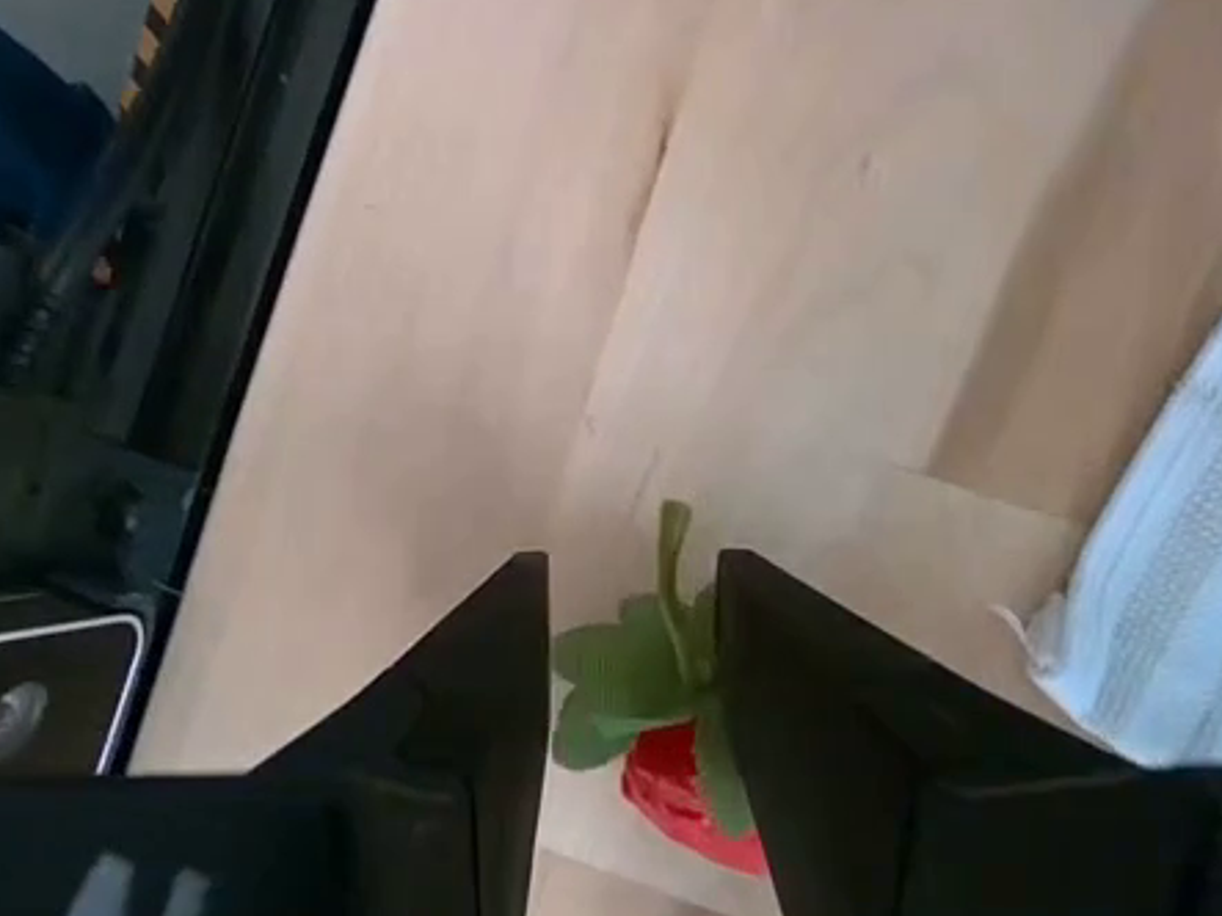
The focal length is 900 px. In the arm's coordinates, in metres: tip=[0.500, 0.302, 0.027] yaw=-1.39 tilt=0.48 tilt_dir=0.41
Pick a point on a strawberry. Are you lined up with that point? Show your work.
Strawberry: at (682, 765)
Where the gripper would land: (649, 579)
Error right in the picture ≈ 0.004 m
Error up in the picture ≈ -0.022 m
Picture right, in the arm's axes = (cos(yaw), sin(yaw)) = (cos(-1.39), sin(-1.39)) = (0.180, -0.984)
Picture up, in the arm's axes = (-sin(yaw), cos(yaw)) = (0.984, 0.180)
Move = error right × picture right + error up × picture up = 0.004 × (0.180, -0.984) + (-0.022) × (0.984, 0.180) = (-0.021, -0.008) m
Goal = tip + move = (0.500, 0.302) + (-0.021, -0.008) = (0.479, 0.294) m
Distance to move = √((-0.021)² + (-0.008)²) = 0.022 m
Lined up (within 0.02 m)? 0.022 ≥ 0.02, so no
